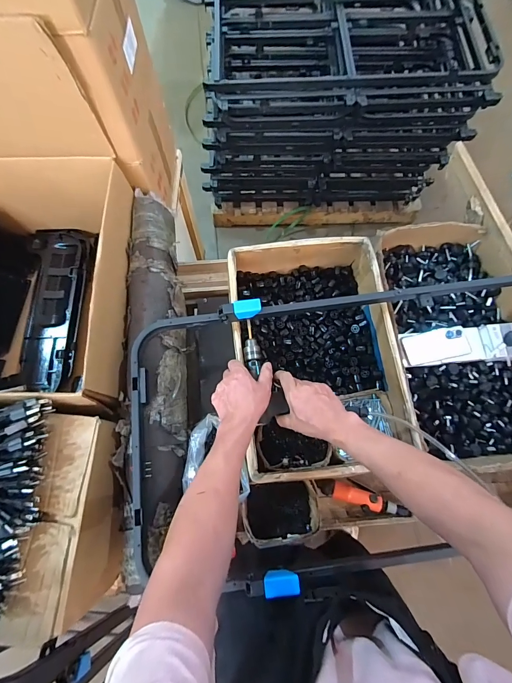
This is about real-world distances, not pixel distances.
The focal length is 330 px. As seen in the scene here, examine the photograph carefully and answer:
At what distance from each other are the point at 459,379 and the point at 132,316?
2.593 feet

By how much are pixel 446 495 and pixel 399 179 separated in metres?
1.647

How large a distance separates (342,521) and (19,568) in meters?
0.650

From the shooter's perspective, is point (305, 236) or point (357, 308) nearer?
point (357, 308)

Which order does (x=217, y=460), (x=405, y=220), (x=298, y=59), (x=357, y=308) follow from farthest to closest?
(x=405, y=220) > (x=298, y=59) > (x=357, y=308) > (x=217, y=460)

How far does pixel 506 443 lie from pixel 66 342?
3.637 feet

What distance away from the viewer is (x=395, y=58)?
1.642 metres

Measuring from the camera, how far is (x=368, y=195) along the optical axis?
1703mm

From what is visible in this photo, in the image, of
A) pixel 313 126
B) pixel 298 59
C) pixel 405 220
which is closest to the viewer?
pixel 313 126

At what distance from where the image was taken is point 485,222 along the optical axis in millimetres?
862

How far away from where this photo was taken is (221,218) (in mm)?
1755

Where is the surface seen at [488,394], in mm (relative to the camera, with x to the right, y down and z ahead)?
(566, 130, 805)

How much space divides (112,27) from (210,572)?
0.920 meters

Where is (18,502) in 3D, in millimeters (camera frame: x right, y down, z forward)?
(-399, 270, 557)

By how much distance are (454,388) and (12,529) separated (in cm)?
93.7

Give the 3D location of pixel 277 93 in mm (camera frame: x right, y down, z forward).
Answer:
(81, -923, 1235)

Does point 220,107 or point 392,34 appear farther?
point 392,34

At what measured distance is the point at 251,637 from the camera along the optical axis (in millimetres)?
483

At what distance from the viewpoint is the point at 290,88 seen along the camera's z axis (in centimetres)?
126.9

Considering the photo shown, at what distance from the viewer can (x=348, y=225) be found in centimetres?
183.7

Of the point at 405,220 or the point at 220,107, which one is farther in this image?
the point at 405,220

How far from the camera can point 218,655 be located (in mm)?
574

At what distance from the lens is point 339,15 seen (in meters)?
1.327
